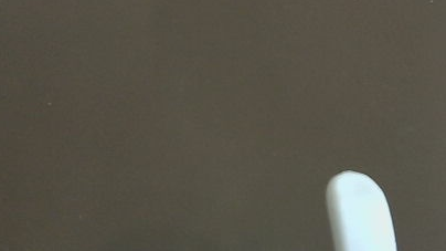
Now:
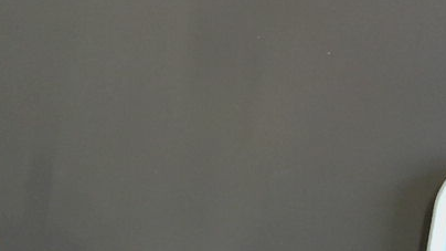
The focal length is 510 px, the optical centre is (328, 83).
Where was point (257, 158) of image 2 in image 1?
[379, 120]
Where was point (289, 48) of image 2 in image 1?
[391, 3]
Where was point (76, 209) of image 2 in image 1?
[200, 205]
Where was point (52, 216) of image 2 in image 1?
[176, 217]
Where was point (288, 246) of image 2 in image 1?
[428, 201]
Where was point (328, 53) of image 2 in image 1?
[432, 1]
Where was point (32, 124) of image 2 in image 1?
[138, 129]
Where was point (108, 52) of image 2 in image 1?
[203, 43]
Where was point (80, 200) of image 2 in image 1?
[202, 196]
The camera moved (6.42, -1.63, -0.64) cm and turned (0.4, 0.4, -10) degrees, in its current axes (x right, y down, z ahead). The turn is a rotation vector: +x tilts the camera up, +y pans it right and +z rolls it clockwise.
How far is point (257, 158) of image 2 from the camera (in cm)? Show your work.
In image 1: (379, 120)
Lens distortion: small
Without the rotation = (379, 120) rotated by (-0.4, -0.4, 10) degrees = (368, 132)
Disparity in x = 368 − 257 = 111 px
Pixels from centre = 368 − 328 = 40 px
Depth = (focal length × move right − pixels from centre × move ahead) ÷ disparity = (510 × 6.42 − 40 × (-0.64)) ÷ 111 = (3274.2 − (-25.6)) ÷ 111 = 3299.8 ÷ 111 = 29.7 cm
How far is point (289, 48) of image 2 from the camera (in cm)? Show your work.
In image 1: (391, 3)
Lens distortion: small
Without the rotation = (391, 3) rotated by (-0.4, -0.4, 10) degrees = (400, 19)
Disparity in x = 400 − 289 = 111 px
Pixels from centre = 400 − 328 = 72 px
Depth = (focal length × move right − pixels from centre × move ahead) ÷ disparity = (510 × 6.42 − 72 × (-0.64)) ÷ 111 = (3274.2 − (-46.08)) ÷ 111 = 3320.28 ÷ 111 = 29.9 cm
